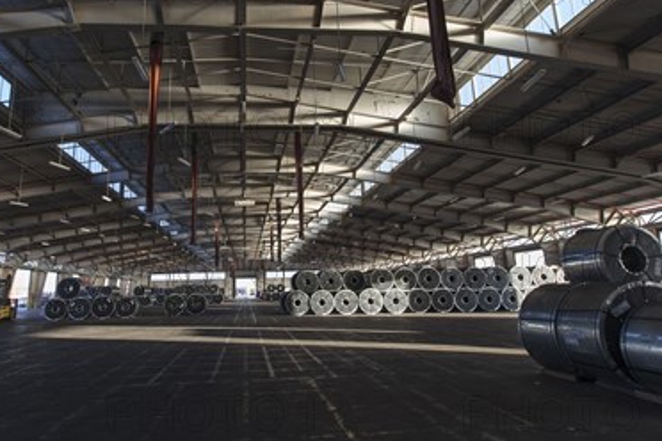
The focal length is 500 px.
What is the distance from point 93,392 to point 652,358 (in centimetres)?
822

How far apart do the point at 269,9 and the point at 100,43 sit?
5.65 meters

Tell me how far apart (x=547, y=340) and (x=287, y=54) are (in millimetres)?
11610

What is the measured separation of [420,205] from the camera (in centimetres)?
3511

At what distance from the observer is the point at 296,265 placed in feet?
240

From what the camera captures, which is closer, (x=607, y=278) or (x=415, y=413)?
(x=415, y=413)

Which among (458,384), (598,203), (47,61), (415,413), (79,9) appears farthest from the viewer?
(598,203)

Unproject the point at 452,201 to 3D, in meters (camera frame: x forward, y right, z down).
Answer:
(33.83, 7.83, -1.33)

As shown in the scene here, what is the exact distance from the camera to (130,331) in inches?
811

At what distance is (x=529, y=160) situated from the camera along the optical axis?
70.4 ft

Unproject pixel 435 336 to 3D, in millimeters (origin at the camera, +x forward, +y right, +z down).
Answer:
(17076, 3283, 3712)

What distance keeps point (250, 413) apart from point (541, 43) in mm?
11999

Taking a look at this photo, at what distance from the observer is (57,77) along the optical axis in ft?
52.4

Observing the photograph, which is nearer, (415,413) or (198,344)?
(415,413)

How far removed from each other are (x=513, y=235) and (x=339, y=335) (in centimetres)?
2744

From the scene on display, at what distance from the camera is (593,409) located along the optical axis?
7175mm

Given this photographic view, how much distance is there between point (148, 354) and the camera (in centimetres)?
1295

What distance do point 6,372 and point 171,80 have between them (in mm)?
11287

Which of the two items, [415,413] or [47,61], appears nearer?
[415,413]

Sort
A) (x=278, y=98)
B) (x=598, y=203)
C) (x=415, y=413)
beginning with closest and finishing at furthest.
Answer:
(x=415, y=413), (x=278, y=98), (x=598, y=203)

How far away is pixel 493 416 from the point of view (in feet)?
21.8

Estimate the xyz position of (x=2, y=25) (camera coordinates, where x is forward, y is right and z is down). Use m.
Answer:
(11.53, -8.29, -4.90)

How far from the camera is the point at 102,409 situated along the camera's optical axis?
6967mm
